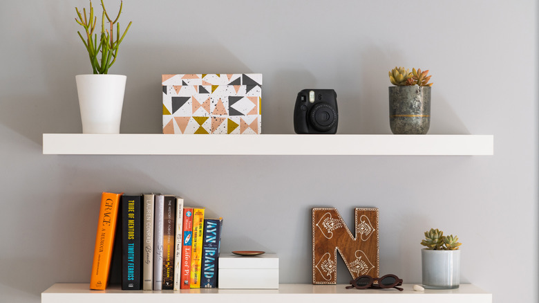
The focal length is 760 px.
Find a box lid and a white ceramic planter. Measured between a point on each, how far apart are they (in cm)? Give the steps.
Box lid: pixel (249, 261), depth ≈ 197.7 cm
White ceramic planter: pixel (101, 102), depth ≈ 193.8 cm
Gap across the image ≈ 55.4 cm
Depth gap = 197.7 - 193.8 = 3.9 cm
Total distance = √(gap across the image² + depth gap²) = √(55.4² + 3.9²) = 55.5 cm
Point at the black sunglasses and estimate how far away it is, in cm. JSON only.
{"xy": [380, 283], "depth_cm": 197.8}
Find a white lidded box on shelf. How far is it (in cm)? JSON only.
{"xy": [249, 271], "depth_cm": 197.4}
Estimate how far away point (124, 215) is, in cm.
196.4
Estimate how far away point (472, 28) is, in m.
2.090
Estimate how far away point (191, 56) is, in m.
2.082
